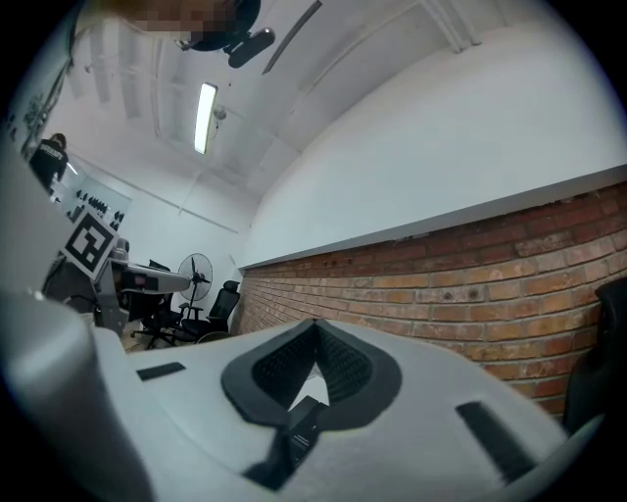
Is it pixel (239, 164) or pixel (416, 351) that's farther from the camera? Pixel (239, 164)
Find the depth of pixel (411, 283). 487 millimetres
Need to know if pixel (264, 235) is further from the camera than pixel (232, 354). Yes
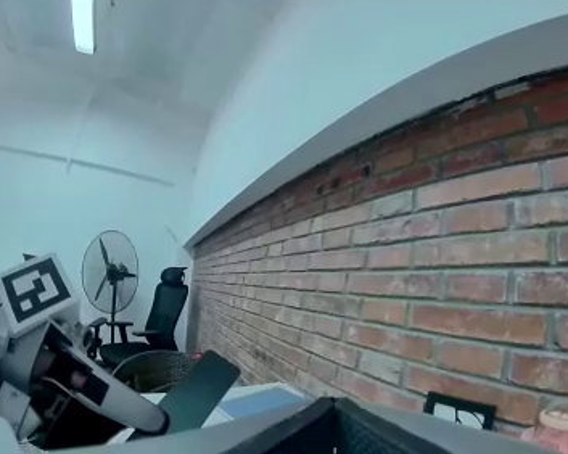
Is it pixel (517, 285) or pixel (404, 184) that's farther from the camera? Pixel (404, 184)
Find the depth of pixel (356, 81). 498 millimetres
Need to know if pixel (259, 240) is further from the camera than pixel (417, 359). Yes
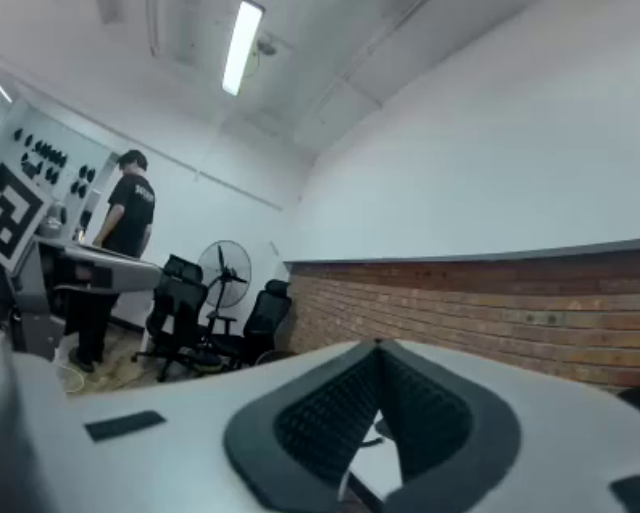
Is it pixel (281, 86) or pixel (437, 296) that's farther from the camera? Pixel (281, 86)
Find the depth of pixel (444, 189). 1084 millimetres
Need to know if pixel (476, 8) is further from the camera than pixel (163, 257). No
